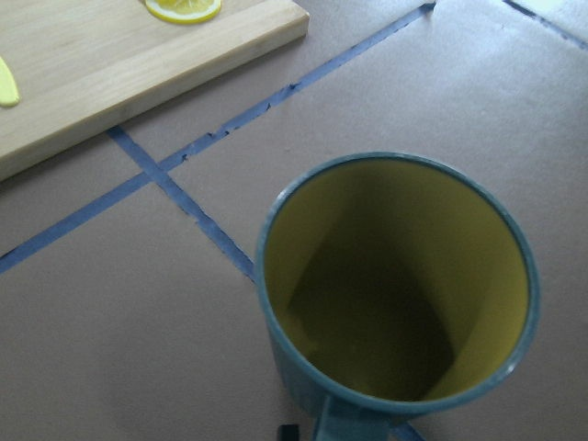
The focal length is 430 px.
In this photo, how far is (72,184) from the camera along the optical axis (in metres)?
0.26

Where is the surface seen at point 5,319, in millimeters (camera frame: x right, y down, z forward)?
(-146, 48, 214)

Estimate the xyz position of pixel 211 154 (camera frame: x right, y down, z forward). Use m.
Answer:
(-0.055, -0.046, 0.285)

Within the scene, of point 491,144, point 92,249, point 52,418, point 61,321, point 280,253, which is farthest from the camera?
point 491,144

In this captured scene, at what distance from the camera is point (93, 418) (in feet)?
0.64

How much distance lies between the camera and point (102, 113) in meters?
0.27

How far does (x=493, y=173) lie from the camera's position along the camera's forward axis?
30.6 centimetres

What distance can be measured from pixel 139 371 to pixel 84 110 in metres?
0.17

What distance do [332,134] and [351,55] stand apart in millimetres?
94

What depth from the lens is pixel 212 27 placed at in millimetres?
332

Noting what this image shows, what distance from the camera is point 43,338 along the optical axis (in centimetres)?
21.2

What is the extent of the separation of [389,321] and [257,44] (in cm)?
23.7

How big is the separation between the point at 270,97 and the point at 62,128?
0.14 metres

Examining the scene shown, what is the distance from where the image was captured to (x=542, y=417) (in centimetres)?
21.9

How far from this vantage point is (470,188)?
140 mm

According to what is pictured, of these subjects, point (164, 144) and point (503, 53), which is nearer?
point (164, 144)

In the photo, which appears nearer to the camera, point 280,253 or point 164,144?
point 280,253

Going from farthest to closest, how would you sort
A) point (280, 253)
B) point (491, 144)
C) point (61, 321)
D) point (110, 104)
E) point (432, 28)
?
1. point (432, 28)
2. point (491, 144)
3. point (110, 104)
4. point (61, 321)
5. point (280, 253)

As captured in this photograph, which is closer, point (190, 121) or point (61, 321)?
point (61, 321)

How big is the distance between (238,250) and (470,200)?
0.469 ft

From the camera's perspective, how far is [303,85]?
332 millimetres

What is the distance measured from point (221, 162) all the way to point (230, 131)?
1.09 inches

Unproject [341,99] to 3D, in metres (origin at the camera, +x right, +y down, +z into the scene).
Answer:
(0.036, -0.095, 0.329)
